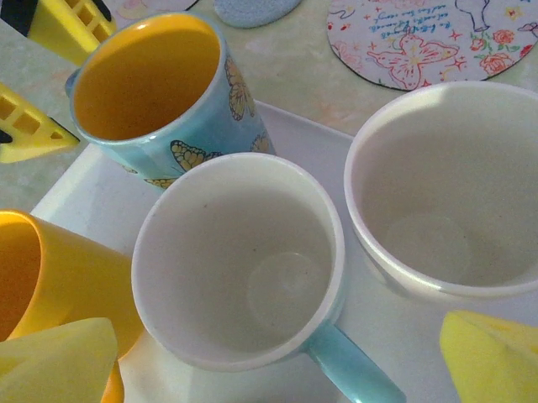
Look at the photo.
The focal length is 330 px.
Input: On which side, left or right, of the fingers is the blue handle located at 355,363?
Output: right
